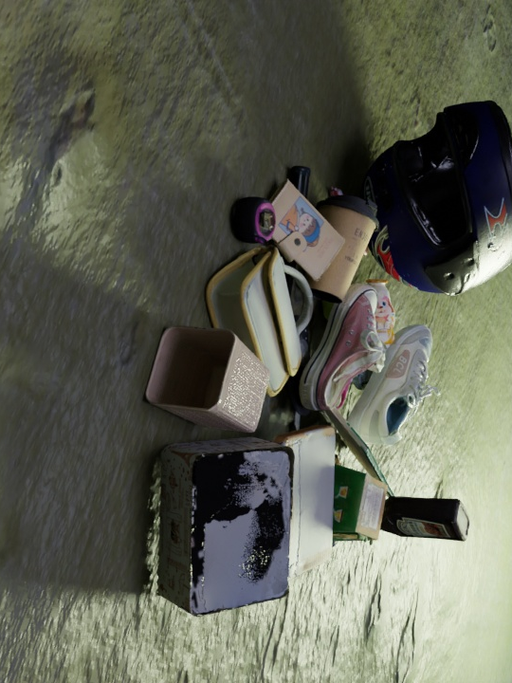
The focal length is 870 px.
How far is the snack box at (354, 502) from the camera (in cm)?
118.3
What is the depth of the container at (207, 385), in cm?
95.2
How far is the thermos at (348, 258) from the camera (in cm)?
121.6
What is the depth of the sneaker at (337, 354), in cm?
121.4
